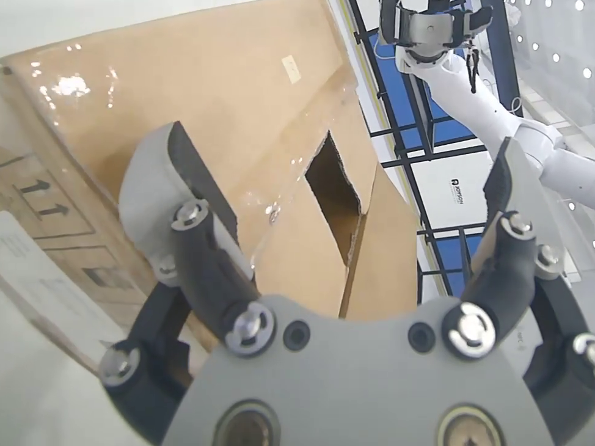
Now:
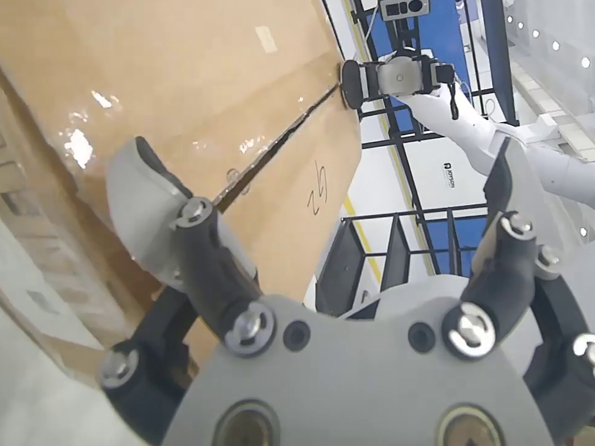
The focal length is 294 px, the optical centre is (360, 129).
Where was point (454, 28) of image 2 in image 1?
hidden
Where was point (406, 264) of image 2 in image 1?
[419, 286]
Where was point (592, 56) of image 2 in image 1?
[594, 67]
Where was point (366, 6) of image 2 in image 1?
[368, 27]
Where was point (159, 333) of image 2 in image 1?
on the gripper
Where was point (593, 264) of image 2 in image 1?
out of view
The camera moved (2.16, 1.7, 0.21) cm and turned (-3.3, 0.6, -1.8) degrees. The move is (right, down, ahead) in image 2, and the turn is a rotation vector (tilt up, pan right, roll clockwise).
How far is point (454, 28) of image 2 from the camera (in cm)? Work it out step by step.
Same point in image 1: hidden, so can't triangulate
Depth ≈ 285.4 cm
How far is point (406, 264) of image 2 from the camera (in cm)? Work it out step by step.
Same point in image 1: (419, 286)
Lens distortion: small
Without the rotation = (419, 286) rotated by (3.3, -0.6, 1.8) degrees = (410, 266)
Disparity in x = 410 − 406 = 4 px, too small to triangulate
Depth ≈ 185.4 cm
